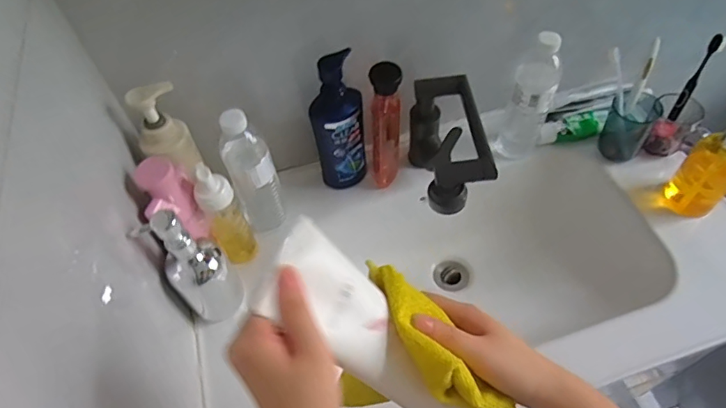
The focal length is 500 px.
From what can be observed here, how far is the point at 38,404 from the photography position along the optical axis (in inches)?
12.16

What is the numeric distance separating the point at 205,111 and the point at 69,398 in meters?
0.467

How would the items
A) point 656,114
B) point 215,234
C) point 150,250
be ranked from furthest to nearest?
point 656,114
point 215,234
point 150,250

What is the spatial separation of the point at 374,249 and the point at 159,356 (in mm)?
377

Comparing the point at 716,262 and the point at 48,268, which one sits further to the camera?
the point at 716,262

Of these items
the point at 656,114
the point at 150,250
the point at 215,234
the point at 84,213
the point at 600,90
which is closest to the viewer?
the point at 84,213

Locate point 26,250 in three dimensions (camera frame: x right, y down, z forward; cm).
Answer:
(-23.3, 3.3, 34.3)

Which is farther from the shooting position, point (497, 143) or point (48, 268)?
point (497, 143)

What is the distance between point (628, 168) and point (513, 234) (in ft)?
0.676

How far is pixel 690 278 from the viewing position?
26.85 inches

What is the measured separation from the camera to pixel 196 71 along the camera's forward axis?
693mm

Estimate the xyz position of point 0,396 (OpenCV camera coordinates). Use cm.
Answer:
(-20.3, 10.8, 27.8)

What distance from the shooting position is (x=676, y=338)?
66.0cm

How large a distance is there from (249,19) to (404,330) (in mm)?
507

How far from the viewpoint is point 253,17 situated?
0.678 metres

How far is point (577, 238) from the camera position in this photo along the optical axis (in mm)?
760

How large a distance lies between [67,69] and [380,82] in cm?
35.9

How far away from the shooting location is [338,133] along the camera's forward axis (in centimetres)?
69.6

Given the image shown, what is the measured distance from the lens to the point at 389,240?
84.3cm

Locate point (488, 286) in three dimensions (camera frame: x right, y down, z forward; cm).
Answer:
(21.4, 14.1, 84.7)

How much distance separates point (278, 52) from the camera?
0.716 meters

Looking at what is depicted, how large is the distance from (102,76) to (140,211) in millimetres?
175

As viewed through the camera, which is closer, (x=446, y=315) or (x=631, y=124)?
(x=446, y=315)
